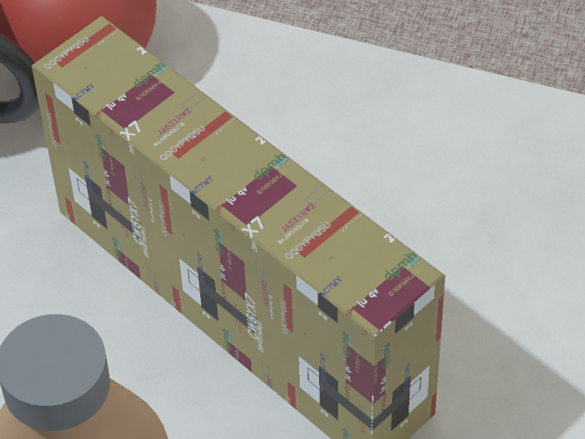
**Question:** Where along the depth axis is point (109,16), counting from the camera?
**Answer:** Maybe 30.6 inches.

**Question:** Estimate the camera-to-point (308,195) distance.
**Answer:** I'd say 26.3 inches.

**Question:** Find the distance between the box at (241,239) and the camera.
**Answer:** 26.1 inches or so.

